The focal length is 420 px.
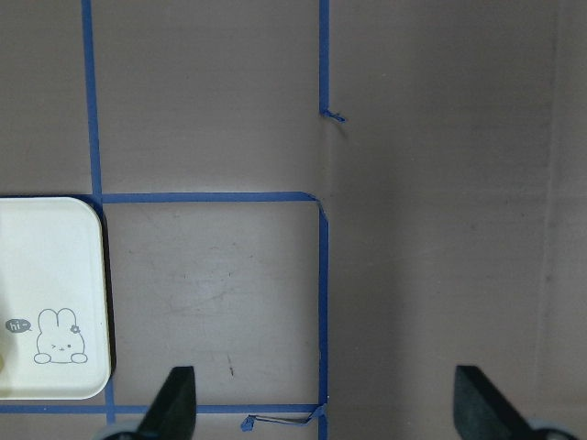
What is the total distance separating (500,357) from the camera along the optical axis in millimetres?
474

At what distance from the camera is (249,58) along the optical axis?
43.5cm

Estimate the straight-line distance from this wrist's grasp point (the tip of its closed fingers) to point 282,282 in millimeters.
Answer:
304

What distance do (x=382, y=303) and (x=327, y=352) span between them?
82 millimetres

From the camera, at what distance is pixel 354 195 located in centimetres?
45.2

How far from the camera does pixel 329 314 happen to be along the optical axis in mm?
467

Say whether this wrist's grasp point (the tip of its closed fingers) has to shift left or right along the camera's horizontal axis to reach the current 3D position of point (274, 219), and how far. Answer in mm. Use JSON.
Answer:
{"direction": "left", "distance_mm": 36}

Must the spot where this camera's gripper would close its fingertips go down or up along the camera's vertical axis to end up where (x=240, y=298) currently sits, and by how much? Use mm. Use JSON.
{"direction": "down", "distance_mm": 28}

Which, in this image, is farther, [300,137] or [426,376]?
[426,376]

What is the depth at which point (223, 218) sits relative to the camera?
17.89 inches

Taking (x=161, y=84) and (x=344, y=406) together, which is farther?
(x=344, y=406)

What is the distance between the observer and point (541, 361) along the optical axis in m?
0.475

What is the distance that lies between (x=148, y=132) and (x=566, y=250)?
46.6cm

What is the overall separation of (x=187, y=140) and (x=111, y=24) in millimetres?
139

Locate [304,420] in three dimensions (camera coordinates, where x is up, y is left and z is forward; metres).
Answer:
(-0.229, -0.009, 0.482)

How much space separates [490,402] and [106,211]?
0.426 meters

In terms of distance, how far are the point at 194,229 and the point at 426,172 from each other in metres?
0.254

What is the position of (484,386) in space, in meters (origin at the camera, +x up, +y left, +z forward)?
(-0.051, -0.057, 0.129)

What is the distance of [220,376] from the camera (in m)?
0.476

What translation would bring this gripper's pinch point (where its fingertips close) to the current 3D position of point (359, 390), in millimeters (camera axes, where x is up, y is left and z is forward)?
(-135, -59, 318)

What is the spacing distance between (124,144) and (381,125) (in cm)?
27.0

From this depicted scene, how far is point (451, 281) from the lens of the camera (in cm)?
46.3

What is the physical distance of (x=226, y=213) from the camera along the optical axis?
45.4cm

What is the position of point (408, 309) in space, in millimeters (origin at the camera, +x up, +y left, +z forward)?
(-99, -122, 467)
